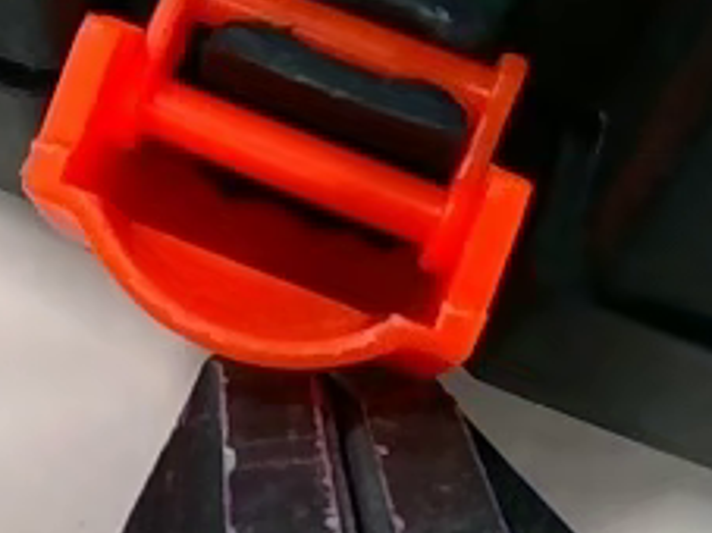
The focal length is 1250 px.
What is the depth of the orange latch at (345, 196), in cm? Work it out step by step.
Physical size ≈ 2.7 cm
Opposite edges: (57, 85), (511, 260)
Size in pixels = √((511 - 57)² + (260 - 85)²) = 487 px
Depth = focal length × physical size / size in pixels = 1250 × 2.7 / 487 = 6.9 cm
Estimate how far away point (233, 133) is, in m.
0.071
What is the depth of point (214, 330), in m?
0.072
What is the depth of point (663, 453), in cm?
10.2
